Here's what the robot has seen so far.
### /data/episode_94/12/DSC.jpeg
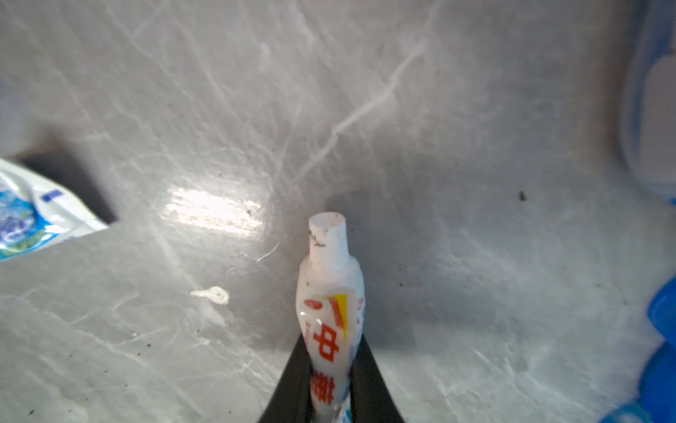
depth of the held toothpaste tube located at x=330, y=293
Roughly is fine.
70 millimetres

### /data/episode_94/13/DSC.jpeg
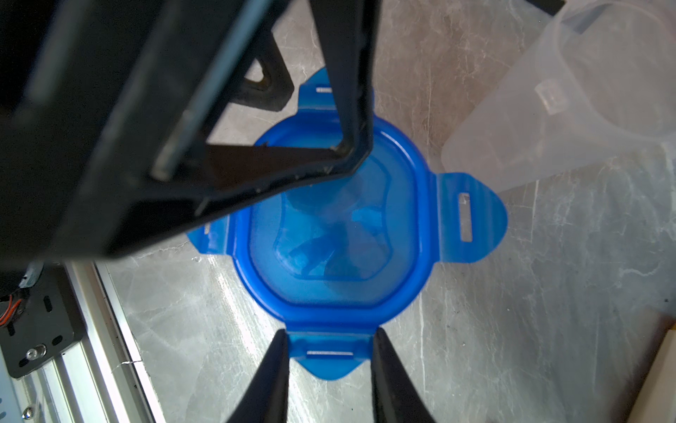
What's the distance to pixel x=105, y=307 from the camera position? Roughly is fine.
240 millimetres

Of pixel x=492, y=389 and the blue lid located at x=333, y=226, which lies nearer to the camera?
The blue lid located at x=333, y=226

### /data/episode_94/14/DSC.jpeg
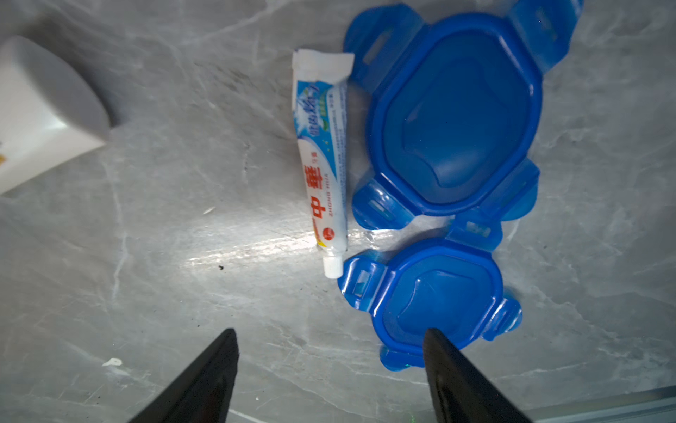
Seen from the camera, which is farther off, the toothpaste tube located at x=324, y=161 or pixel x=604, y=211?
Pixel x=604, y=211

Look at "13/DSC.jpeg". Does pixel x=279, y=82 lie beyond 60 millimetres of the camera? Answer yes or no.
Yes

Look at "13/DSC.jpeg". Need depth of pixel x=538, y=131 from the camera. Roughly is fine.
128 millimetres

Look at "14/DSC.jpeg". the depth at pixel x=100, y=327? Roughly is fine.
156 millimetres

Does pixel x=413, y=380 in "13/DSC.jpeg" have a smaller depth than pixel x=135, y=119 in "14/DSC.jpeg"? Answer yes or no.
No

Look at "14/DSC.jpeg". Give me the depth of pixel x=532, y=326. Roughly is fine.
177 millimetres

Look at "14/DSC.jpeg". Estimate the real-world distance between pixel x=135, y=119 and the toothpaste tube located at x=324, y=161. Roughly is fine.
92 millimetres

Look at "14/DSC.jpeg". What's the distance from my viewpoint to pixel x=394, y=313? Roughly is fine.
154 millimetres

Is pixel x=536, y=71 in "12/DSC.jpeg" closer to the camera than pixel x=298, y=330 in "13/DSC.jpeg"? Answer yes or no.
Yes

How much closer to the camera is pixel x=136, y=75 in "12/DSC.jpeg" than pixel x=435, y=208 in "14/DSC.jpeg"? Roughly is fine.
62 millimetres

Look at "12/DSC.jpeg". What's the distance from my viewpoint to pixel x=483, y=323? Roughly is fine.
95 millimetres

